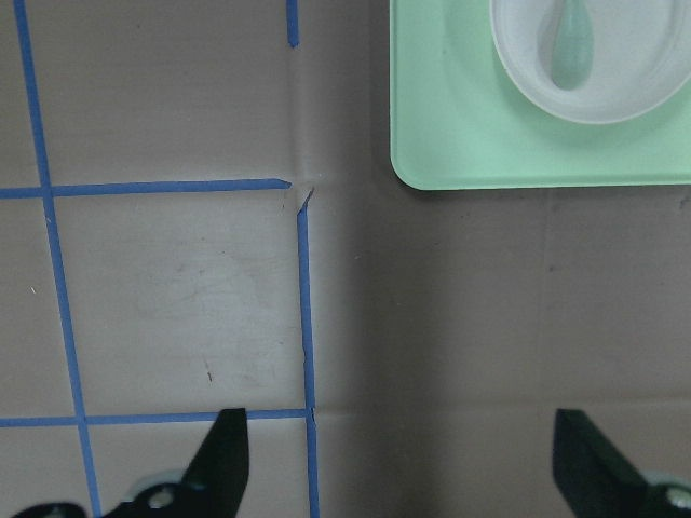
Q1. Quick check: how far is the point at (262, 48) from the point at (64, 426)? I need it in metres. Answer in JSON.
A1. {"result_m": 0.431}

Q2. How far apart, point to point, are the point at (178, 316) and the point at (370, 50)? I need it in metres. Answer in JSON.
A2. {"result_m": 0.315}

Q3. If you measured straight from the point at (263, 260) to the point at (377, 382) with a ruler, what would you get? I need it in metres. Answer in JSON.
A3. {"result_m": 0.172}

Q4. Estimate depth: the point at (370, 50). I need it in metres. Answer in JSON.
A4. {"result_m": 0.456}

